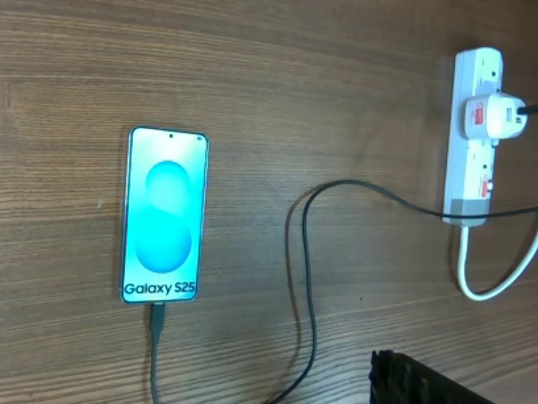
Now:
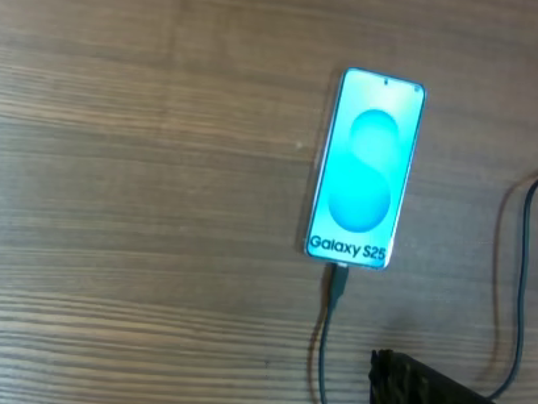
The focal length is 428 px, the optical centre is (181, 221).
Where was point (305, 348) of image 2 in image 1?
[139, 381]
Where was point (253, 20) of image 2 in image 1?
[33, 91]
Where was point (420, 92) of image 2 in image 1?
[202, 140]
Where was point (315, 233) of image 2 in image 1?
[127, 282]
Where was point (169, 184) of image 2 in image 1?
out of view
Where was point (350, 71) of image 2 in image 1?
[137, 129]
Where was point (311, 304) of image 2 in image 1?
[136, 342]
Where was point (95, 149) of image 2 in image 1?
out of view
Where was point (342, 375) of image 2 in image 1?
[176, 395]
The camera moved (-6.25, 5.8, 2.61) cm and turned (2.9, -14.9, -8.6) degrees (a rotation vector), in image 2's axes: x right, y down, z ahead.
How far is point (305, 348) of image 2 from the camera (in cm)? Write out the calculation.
In image 1: (139, 381)
Lens distortion: small
With the camera's turn undone = (139, 381) rotated by (-2.9, 14.9, 8.6) degrees = (225, 407)
Disparity in x = 225 - 305 = -80 px
Pixels from centre = 225 - 181 = 44 px
Depth = (focal length * move right - pixels from centre * move ahead) / disparity = (428 * (-6.25) - 44 * 2.61) / (-80) = (-2675 - 114.84) / (-80) = -2789.84 / (-80) = 34.9 cm
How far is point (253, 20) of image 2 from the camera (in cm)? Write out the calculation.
In image 1: (33, 91)
Lens distortion: small
With the camera's turn undone = (33, 91) rotated by (-2.9, 14.9, 8.6) degrees = (168, 109)
Disparity in y = 109 - 20 = 89 px
Pixels from centre = 109 - 221 = -112 px
Depth = (focal length * move down - pixels from centre * move ahead) / disparity = (428 * 5.8 - (-112) * 2.61) / 89 = (2482.4 - (-292.32)) / 89 = 2774.72 / 89 = 31.2 cm
